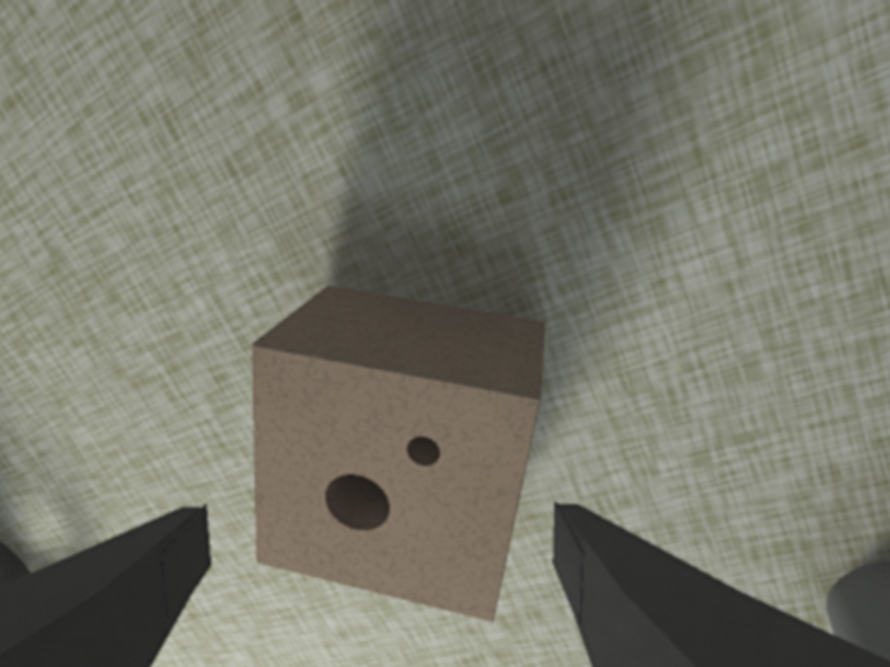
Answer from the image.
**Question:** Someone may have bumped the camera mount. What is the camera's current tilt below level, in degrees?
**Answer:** 67

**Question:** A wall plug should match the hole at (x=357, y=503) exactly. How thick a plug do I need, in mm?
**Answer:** 20

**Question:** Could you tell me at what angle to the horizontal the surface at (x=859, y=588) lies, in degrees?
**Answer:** 81

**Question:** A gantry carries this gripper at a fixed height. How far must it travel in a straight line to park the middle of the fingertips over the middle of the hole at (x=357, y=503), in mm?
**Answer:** 26

